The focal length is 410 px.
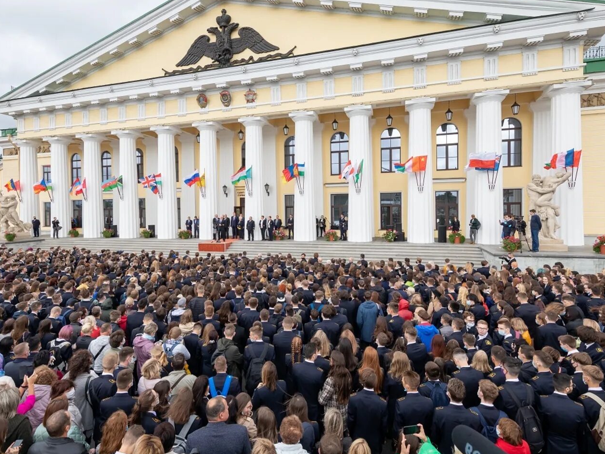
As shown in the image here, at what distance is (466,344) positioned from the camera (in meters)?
5.75

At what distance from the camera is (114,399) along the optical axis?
4.26 metres

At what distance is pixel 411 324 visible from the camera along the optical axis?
6.05m

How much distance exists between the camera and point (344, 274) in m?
11.6

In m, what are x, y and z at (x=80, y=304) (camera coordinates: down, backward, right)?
(1.55, -7.91, -4.43)

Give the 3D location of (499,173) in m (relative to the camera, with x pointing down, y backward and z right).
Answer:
(-2.72, -21.01, 9.84)

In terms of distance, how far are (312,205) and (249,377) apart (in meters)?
19.6

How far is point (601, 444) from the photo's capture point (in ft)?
13.7

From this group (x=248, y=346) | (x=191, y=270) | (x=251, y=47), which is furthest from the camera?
(x=251, y=47)

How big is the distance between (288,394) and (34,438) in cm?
304

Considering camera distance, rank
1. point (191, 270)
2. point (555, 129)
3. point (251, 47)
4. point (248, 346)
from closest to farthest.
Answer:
1. point (248, 346)
2. point (191, 270)
3. point (555, 129)
4. point (251, 47)

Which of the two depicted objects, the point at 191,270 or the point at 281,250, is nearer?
the point at 191,270

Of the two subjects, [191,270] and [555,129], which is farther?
[555,129]

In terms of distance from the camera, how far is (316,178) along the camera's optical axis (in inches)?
1042

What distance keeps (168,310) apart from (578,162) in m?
19.1

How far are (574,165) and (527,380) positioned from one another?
17493 millimetres

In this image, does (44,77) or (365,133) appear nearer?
(365,133)

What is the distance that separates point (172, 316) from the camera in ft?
24.4

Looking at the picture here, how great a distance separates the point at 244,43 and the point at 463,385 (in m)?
25.9

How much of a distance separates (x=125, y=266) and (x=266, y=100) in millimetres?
15912

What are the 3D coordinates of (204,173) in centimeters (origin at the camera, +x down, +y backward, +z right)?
(-358, -2670, -658)

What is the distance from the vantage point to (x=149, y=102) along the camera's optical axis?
28.0 m

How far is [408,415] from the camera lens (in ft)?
14.3
